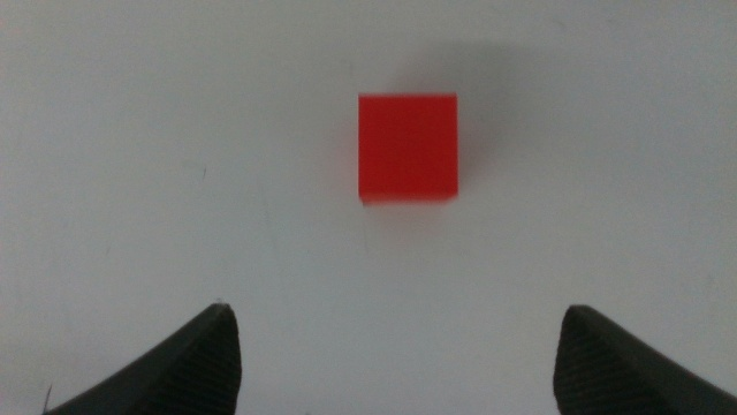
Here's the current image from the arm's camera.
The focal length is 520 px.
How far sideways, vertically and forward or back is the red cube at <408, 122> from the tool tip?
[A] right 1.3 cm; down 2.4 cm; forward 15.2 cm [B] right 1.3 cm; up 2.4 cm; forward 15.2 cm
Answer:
[B]
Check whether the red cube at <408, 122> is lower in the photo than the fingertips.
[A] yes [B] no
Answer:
[B]
